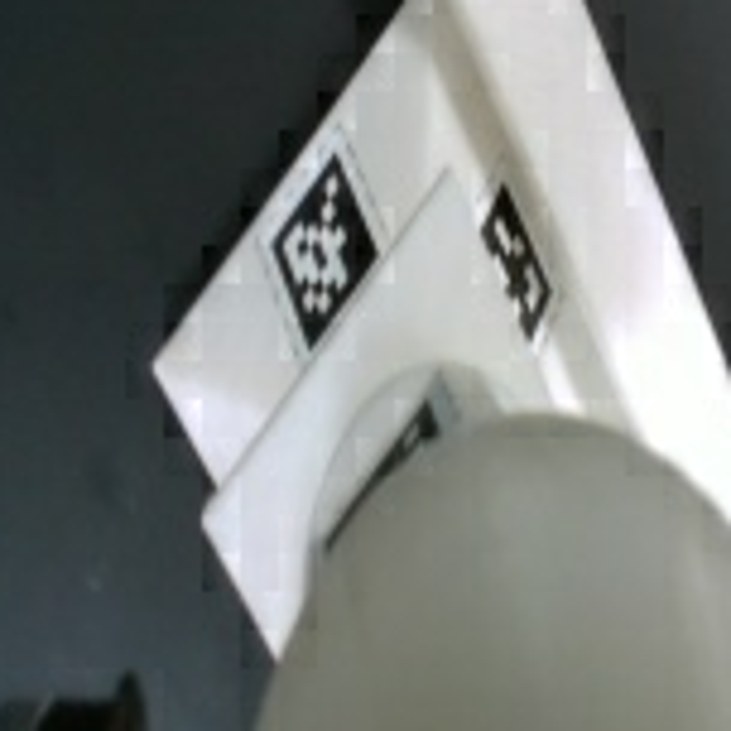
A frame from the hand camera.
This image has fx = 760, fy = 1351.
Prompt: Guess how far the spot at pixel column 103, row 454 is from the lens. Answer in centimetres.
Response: Maybe 19.9 cm.

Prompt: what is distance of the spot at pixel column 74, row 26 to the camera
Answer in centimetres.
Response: Roughly 18.5 cm from the viewpoint.

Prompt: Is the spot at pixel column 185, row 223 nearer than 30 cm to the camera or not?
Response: Yes.

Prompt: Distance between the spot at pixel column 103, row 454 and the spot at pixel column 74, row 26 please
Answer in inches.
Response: ~2.3 in

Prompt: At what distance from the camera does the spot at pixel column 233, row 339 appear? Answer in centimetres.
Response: Its depth is about 18.2 cm.

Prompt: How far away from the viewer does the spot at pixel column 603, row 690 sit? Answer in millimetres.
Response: That's 67 mm.

